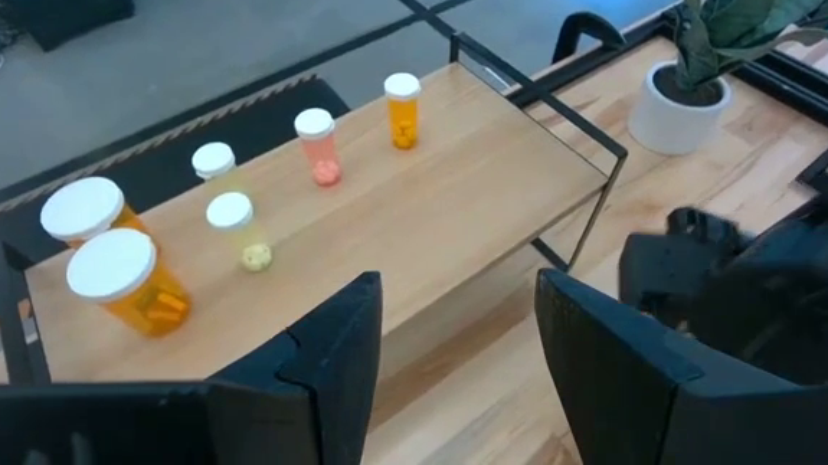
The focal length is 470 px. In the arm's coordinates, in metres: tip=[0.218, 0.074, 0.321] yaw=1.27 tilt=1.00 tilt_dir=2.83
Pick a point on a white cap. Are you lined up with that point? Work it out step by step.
White cap: pixel (111, 265)
Where the gripper would land, going straight down: (427, 449)
Offset right in the picture ≈ -0.178 m
Offset up in the picture ≈ 0.081 m
Picture right, in the arm's axes = (cos(yaw), sin(yaw)) = (cos(1.27), sin(1.27)) = (0.296, 0.955)
Picture up, in the arm's axes = (-sin(yaw), cos(yaw)) = (-0.955, 0.296)
Move = offset right * picture right + offset up * picture up = -0.178 * (0.296, 0.955) + 0.081 * (-0.955, 0.296) = (-0.130, -0.146) m
Goal = tip + move = (0.218, 0.074) + (-0.130, -0.146) = (0.088, -0.072) m
Distance to move = sqrt((-0.130)^2 + (-0.146)^2) = 0.195 m
Lined up (within 0.02 m)? 0.195 >= 0.02, so no
